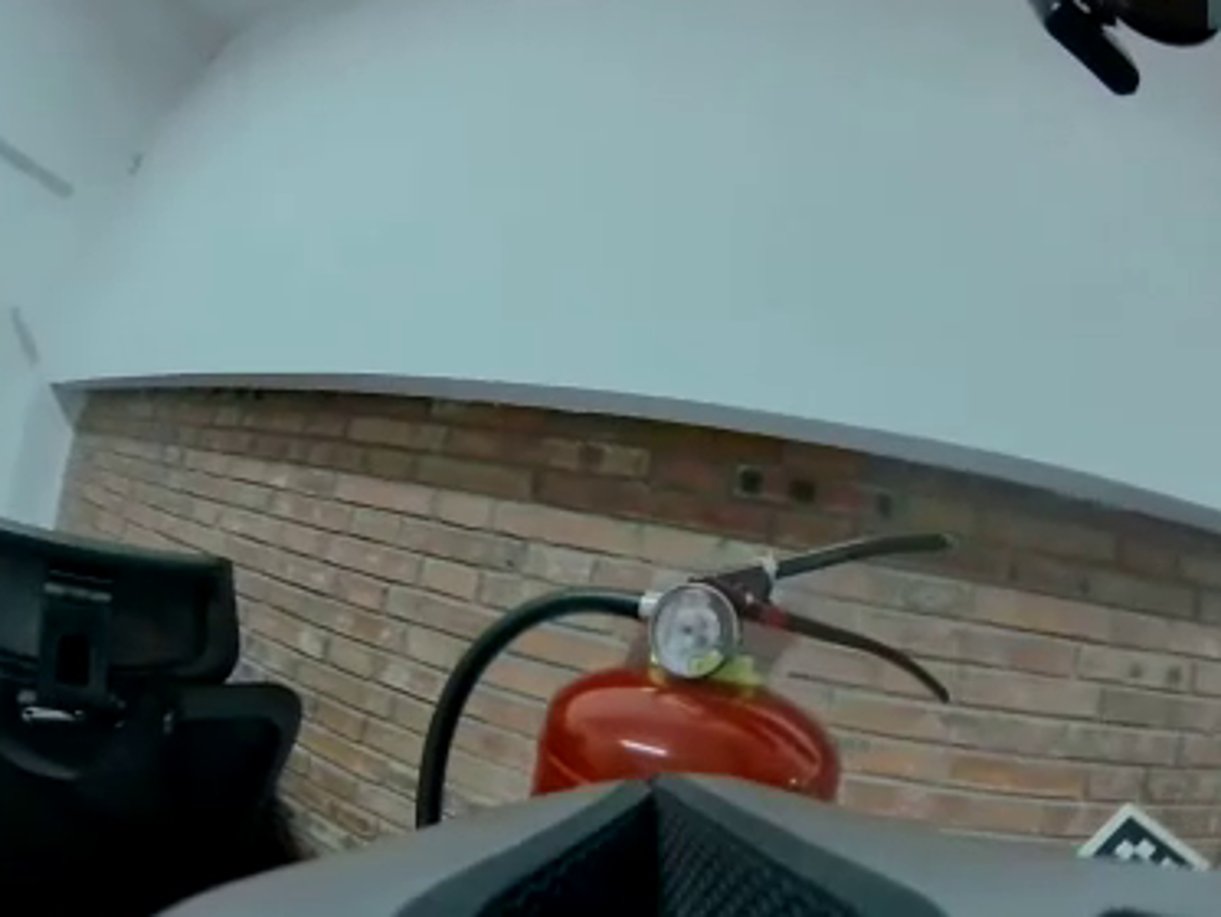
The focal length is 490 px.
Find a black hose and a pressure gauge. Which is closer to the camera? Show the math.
Black hose: pixel (567, 604), depth ≈ 23.5 cm
Pressure gauge: pixel (692, 620), depth ≈ 19.1 cm
Comparison: 19.1 < 23.5
Closer to the camera: pressure gauge
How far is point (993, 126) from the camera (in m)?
0.567
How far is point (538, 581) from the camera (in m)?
0.745
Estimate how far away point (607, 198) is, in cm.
65.6
